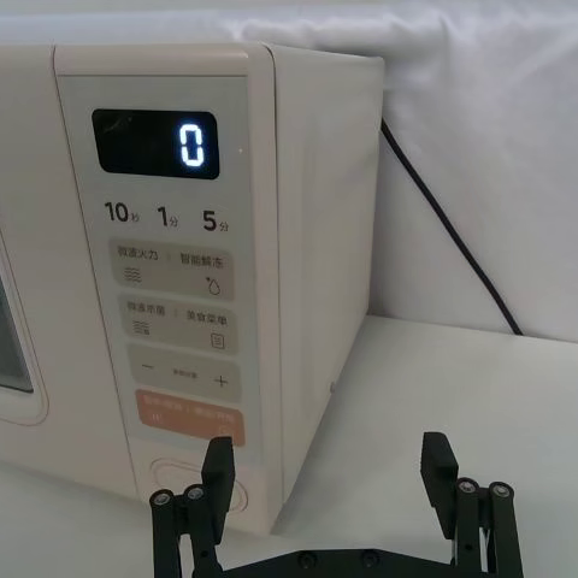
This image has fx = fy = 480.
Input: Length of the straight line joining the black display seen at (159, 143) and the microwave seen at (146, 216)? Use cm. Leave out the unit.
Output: 3.1
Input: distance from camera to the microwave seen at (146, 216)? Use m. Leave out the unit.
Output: 0.192
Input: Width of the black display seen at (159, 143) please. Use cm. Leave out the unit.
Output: 2.3
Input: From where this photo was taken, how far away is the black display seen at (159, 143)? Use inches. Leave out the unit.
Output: 7.0
